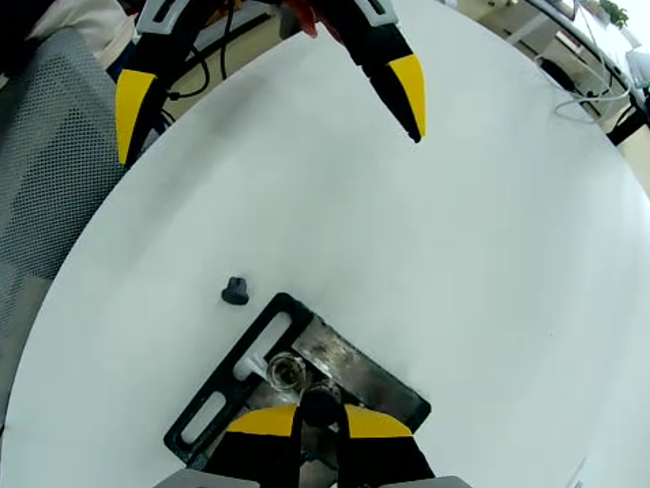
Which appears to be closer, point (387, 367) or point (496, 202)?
point (387, 367)

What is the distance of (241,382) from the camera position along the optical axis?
6.82 inches

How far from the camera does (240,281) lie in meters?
0.183

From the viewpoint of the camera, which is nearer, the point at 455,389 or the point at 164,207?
the point at 455,389

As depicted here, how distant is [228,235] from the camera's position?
20.3 centimetres

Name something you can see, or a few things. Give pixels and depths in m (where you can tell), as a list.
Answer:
- glass vial (286,370)
- dark held stopper (320,402): 0.112 m

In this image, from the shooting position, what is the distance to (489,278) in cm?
20.5

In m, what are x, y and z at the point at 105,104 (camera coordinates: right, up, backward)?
(-0.190, 0.130, -0.179)

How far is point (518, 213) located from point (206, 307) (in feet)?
0.903

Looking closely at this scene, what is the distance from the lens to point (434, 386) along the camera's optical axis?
18.0cm

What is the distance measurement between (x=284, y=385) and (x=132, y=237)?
0.171m

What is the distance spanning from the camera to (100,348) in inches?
6.74

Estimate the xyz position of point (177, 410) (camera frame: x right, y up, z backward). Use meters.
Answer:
(-0.107, -0.119, -0.164)

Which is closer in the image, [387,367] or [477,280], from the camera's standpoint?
[387,367]

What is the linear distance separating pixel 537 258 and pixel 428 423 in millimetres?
173

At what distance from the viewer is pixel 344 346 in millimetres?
145

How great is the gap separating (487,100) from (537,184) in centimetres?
11.1

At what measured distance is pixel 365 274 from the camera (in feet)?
0.655
